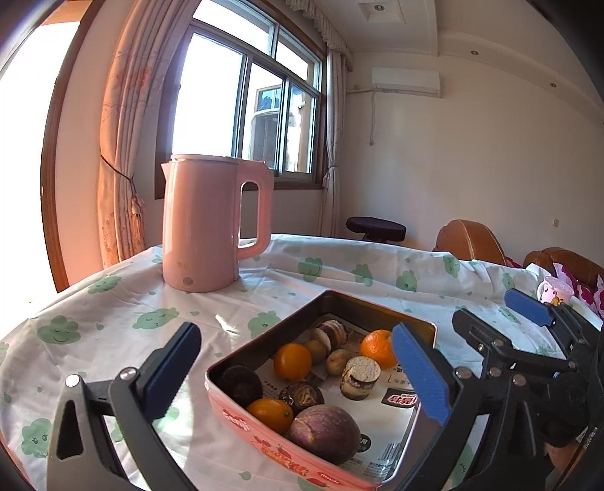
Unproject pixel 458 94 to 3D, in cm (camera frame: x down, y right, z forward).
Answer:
(-181.3, 180.4, 156.2)

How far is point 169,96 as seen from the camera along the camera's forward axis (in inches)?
30.13

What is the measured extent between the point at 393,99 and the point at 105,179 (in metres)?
2.736

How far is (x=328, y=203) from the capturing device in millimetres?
2361

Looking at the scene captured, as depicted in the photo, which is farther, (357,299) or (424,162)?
(424,162)

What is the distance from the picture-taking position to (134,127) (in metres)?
0.605

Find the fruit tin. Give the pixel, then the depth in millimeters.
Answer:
(376, 309), 264 millimeters

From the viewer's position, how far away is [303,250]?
44.6 cm

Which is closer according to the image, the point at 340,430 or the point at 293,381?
the point at 340,430

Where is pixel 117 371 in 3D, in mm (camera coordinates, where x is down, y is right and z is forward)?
(117, -184, 164)

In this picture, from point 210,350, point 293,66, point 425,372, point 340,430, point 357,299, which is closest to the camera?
point 425,372

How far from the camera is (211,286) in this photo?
1.160 feet

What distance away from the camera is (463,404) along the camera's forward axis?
0.047 m

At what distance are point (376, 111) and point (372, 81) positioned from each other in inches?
15.13

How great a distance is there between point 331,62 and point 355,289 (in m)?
2.523

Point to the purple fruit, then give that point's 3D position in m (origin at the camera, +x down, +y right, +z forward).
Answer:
(325, 433), at (0.104, 0.018, 0.108)

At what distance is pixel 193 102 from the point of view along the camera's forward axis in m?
0.989

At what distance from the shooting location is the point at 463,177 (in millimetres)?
1851

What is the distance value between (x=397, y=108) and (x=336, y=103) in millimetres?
729
